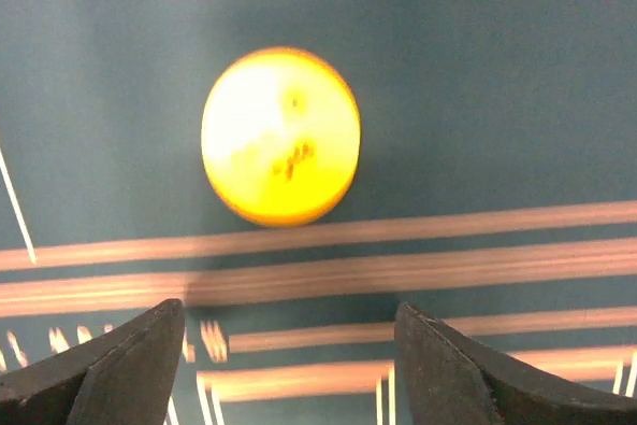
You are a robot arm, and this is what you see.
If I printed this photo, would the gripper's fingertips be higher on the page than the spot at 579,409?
Yep
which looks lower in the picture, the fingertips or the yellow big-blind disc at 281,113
The fingertips
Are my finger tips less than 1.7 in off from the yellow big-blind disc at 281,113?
Nope
